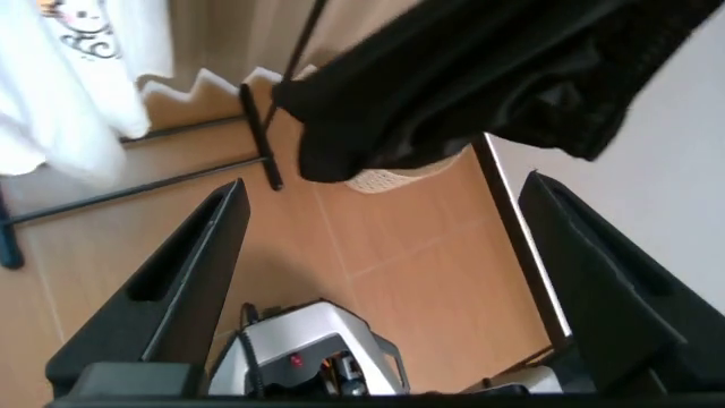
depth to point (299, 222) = 1327mm
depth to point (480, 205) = 1677mm
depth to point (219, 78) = 1302mm
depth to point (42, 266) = 1005mm
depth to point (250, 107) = 1323mm
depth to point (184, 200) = 1193mm
